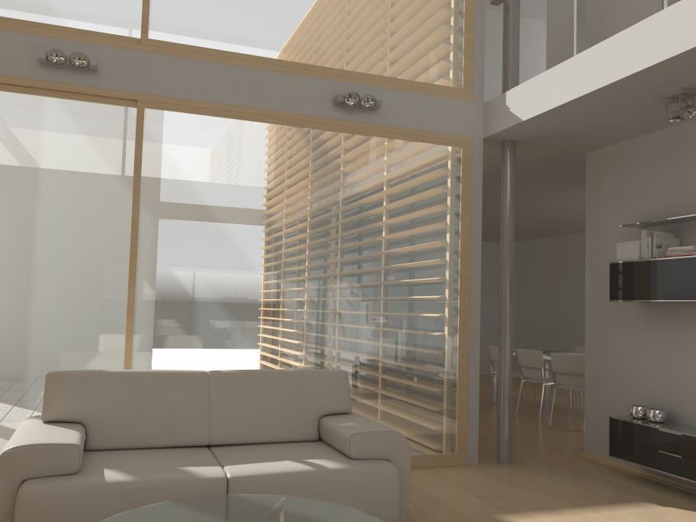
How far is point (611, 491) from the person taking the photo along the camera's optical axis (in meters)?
4.73

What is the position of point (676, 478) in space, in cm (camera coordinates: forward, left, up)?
(493, -243, -161)

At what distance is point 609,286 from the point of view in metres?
5.70

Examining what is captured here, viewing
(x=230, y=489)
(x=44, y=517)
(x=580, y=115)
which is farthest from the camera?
(x=580, y=115)

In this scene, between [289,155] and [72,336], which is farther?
[289,155]

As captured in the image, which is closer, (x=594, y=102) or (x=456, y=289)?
(x=594, y=102)

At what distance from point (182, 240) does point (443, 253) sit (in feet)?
6.82

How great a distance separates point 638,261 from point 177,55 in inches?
146

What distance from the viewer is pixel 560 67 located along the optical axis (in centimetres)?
472

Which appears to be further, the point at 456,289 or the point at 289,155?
the point at 456,289

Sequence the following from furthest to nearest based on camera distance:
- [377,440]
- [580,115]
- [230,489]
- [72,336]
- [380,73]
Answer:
[380,73], [580,115], [72,336], [377,440], [230,489]

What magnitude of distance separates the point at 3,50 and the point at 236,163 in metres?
1.67

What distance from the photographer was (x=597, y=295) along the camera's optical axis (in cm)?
584

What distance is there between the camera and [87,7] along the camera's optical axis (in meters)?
4.66

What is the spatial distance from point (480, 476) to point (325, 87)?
10.5ft

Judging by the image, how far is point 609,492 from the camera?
4687mm

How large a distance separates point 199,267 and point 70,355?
40.5 inches

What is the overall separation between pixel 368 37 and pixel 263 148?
1277mm

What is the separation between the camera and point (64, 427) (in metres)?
3.50

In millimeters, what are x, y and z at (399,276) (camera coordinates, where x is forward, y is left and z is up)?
(5327, -412, -126)

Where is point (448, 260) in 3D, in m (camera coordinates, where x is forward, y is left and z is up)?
(5.48, -0.82, 0.01)

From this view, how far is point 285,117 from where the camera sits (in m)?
5.08

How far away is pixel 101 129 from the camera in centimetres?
465
